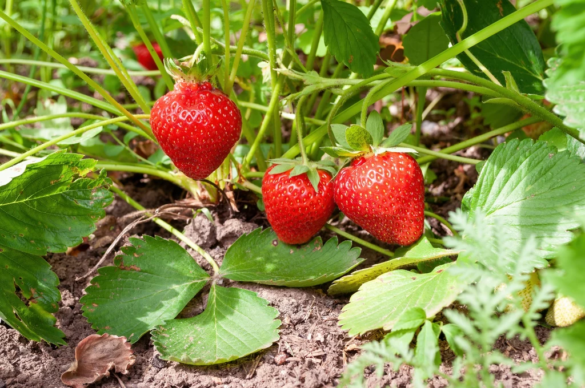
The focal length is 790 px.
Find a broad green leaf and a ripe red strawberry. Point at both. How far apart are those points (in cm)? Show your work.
Broad green leaf: at (287, 261), depth ≈ 33.6 cm
Ripe red strawberry: at (196, 126), depth ≈ 31.6 cm
Offset in the image plane ≈ 6.6 cm
Depth offset = 33.6 - 31.6 = 2.0 cm
Straight-line distance = sqrt(offset in the image plane^2 + depth offset^2) = sqrt(6.6^2 + 2.0^2) = 6.9 cm
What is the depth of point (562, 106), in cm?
25.6
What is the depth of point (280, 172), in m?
0.327
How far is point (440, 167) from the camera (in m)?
0.414
